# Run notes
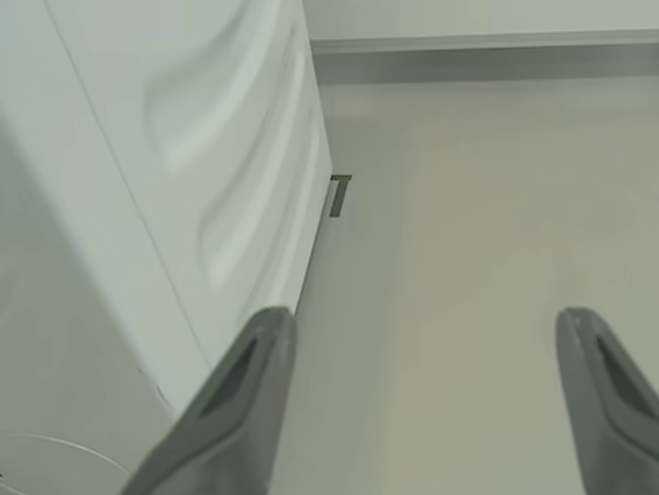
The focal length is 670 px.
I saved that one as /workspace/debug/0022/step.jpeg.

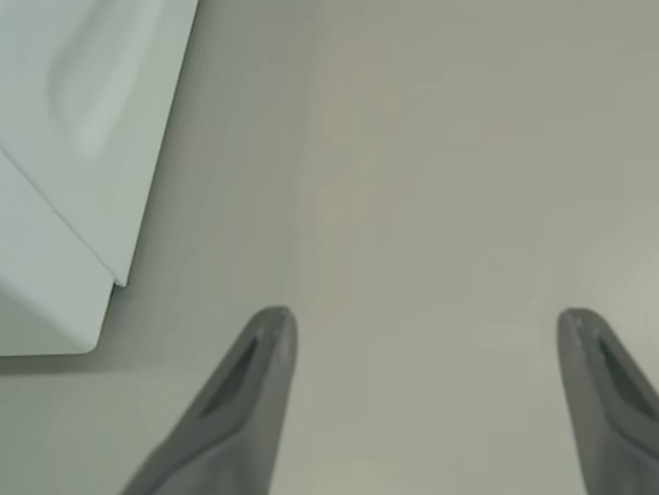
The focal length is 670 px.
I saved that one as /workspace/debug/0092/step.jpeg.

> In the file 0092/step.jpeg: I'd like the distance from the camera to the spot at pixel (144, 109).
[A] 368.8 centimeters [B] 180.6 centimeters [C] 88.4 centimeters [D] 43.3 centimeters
D
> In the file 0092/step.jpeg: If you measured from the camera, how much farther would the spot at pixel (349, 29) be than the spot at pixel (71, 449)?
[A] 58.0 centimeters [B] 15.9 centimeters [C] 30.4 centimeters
B
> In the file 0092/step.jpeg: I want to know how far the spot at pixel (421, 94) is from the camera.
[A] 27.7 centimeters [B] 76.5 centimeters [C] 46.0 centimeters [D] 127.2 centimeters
C
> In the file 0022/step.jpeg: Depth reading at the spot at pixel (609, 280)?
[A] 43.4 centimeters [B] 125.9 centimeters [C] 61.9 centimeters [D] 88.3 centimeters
C
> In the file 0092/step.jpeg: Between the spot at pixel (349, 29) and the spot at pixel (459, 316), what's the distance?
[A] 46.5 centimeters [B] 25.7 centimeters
B
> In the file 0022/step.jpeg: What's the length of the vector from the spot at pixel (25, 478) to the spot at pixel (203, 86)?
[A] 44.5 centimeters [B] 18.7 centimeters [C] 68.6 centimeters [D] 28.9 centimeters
D
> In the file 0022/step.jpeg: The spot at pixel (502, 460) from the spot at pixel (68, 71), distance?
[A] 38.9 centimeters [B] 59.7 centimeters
A
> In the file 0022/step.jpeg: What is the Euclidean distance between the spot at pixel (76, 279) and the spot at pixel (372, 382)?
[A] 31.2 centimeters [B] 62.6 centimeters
A
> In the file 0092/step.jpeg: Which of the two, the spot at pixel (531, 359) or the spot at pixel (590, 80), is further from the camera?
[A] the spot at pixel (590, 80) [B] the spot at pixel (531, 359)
A
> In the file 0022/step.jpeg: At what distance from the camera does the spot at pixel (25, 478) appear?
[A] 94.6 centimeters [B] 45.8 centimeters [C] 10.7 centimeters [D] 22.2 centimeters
B
